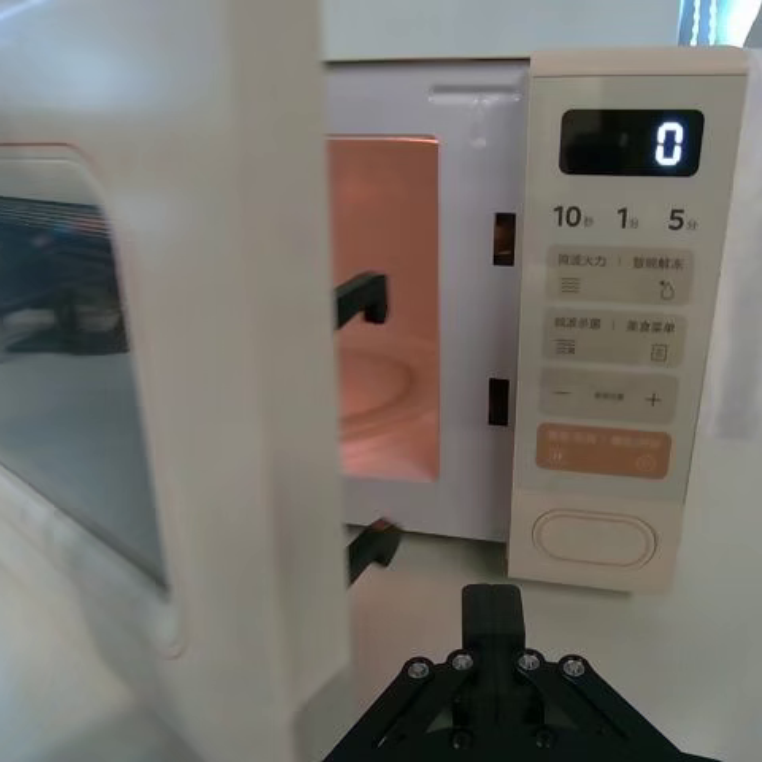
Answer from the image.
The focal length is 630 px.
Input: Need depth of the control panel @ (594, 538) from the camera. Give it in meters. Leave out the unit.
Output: 0.295
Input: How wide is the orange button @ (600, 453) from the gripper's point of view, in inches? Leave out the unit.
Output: 0.9
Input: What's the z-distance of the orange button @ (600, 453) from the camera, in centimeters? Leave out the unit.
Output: 27.9
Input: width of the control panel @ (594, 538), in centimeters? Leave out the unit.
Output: 7.6
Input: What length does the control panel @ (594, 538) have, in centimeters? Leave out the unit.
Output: 23.3
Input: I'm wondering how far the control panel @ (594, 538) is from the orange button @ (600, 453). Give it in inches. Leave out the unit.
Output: 1.8
